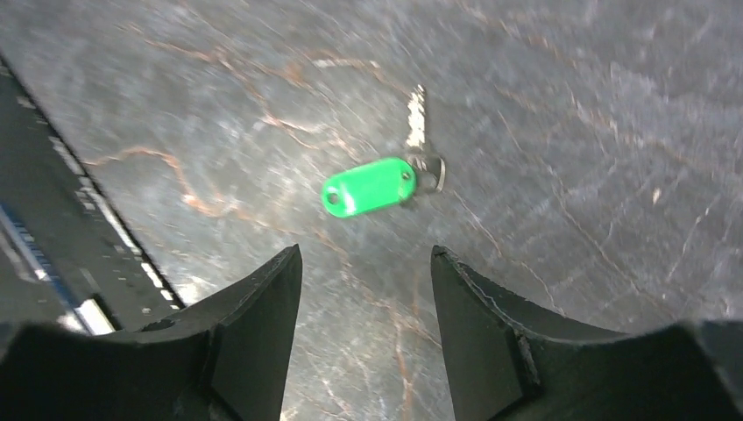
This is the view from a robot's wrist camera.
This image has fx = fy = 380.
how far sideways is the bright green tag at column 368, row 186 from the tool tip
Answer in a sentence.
Lining my fingers up with the bright green tag at column 368, row 186 takes a sideways move of 0.1 centimetres right.
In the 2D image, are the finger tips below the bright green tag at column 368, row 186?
Yes.
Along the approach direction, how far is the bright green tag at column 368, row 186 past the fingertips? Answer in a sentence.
The along-axis distance from the fingertips to the bright green tag at column 368, row 186 works out to 4.7 centimetres.
